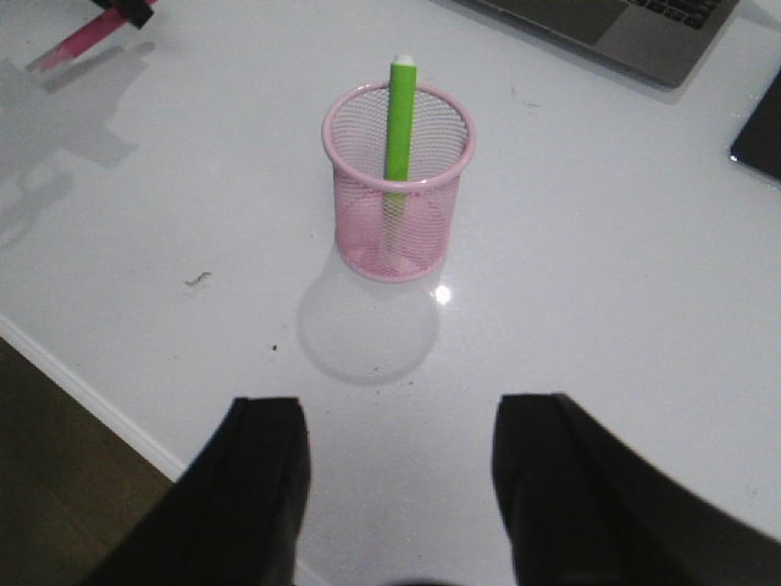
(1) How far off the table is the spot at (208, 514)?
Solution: 0.253 meters
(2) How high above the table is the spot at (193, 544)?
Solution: 0.257 meters
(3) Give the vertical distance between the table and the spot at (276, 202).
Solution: 0.000 meters
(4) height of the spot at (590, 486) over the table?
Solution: 0.252 meters
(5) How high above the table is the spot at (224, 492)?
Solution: 0.250 meters
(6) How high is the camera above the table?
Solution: 0.341 meters
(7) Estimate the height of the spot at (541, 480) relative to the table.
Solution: 0.250 meters
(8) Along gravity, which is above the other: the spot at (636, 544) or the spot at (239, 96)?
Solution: The spot at (636, 544)
